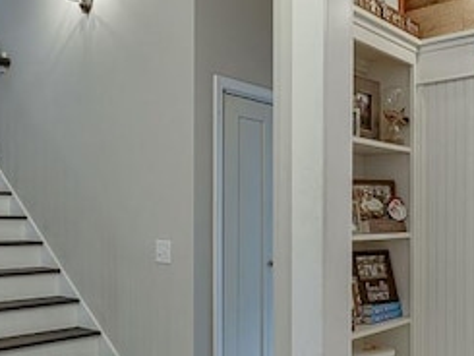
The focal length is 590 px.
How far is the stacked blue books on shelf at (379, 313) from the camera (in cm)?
208.6
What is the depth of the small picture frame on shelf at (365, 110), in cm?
213.3
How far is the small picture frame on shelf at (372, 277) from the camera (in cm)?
214.6
